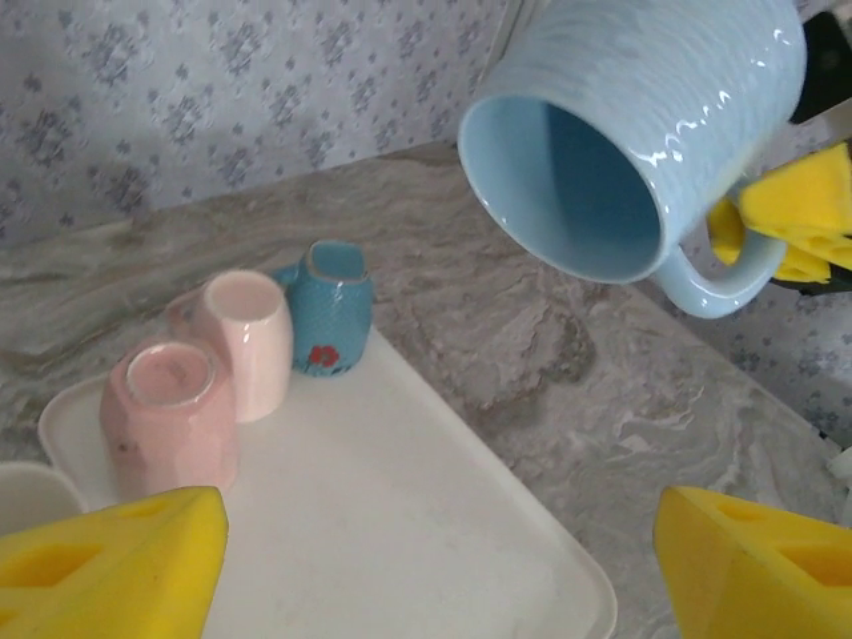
> Which direction, as seen by the camera, would carry the light blue mug at (626, 113) toward the pink faceted ceramic mug at (237, 312) rather than away from it: right or left?
Left
> If a loop walks image rows from top to bottom, which of the small teal mug at (326, 285) or the light blue mug at (626, 113) does it hit last?
The small teal mug
> If this photo were mirrored horizontally, on which side of the gripper would the light blue mug at (626, 113) appear, left or right?
Left
> If this photo were mirrored horizontally, on which side of the pink faceted ceramic mug at (237, 312) would the gripper appear, left or right?
Left
> To make more packing room between the gripper and the small teal mug at (326, 285), which direction should the small teal mug at (326, 285) be pushed, as seen from the camera, left or right?
Left
> After a horizontal flip of this photo, the gripper would be on which side of the small teal mug at (326, 285): right or left?
Left
